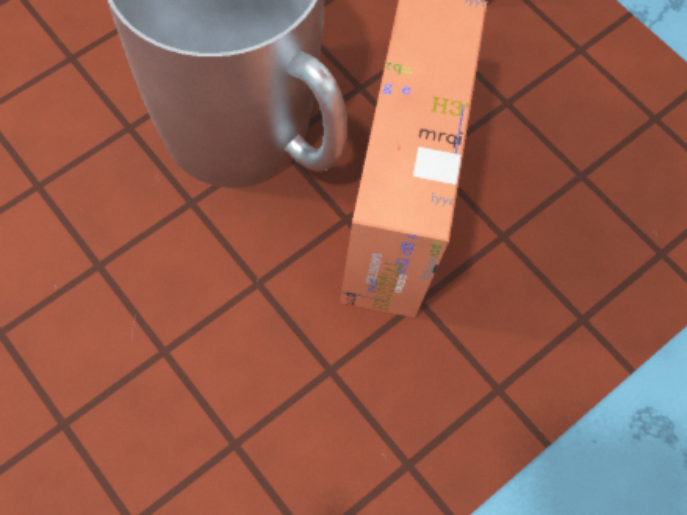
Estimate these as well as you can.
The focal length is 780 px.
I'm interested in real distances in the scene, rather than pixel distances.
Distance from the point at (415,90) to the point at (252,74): 2.5 inches
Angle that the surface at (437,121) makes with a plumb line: 90 degrees
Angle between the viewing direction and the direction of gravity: 23 degrees
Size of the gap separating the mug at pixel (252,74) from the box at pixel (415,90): 0.4 inches
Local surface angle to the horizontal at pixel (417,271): 90 degrees
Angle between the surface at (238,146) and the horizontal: 87 degrees
